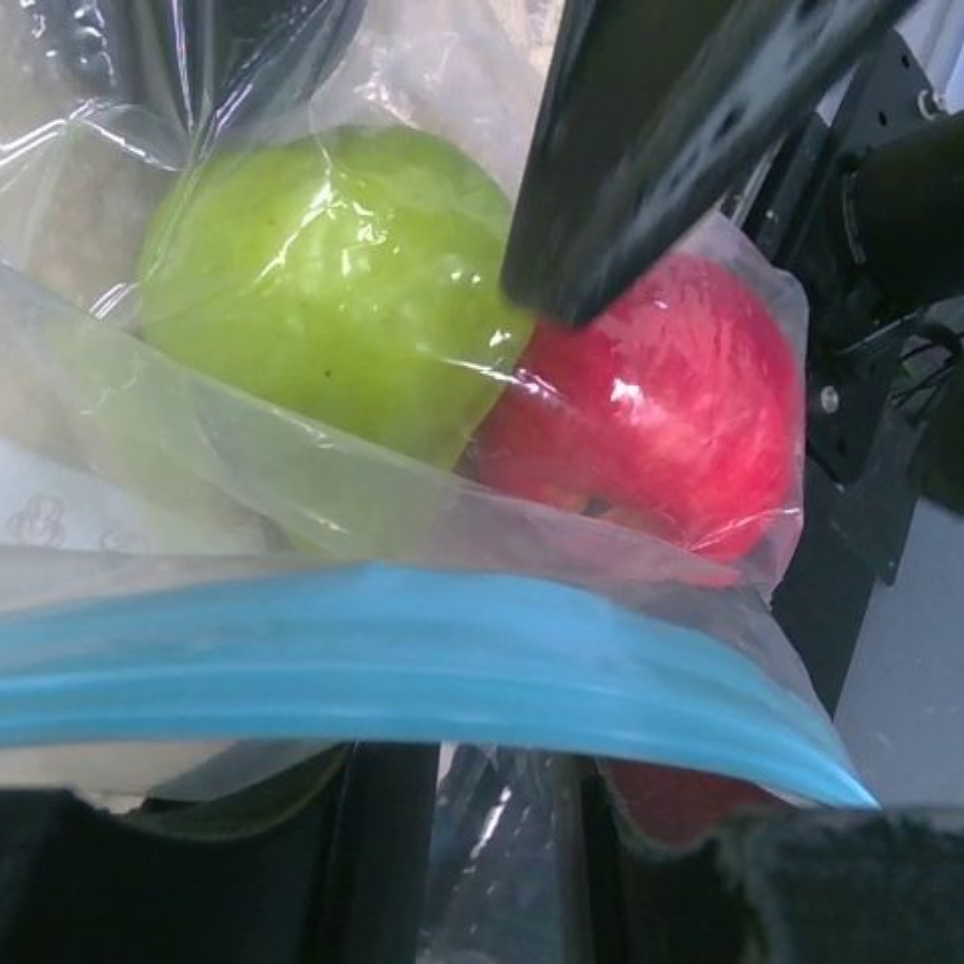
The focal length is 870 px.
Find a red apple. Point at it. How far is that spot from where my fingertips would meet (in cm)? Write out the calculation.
Where the fingertips would meet: at (496, 629), depth ≈ 14.8 cm
Red apple: at (643, 422), depth ≈ 18.0 cm
Forward = object depth - fingertip depth = 18.0 - 14.8 = 3.2 cm
Right of the fingertips ≈ 2.9 cm
Down from the fingertips ≈ -3.7 cm
Straight-line distance = √(forward² + right² + down²) = √(3.2² + 2.9² + (-3.7)²) = 5.7 cm
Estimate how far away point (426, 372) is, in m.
0.168
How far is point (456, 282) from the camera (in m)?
0.167
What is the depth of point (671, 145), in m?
0.066
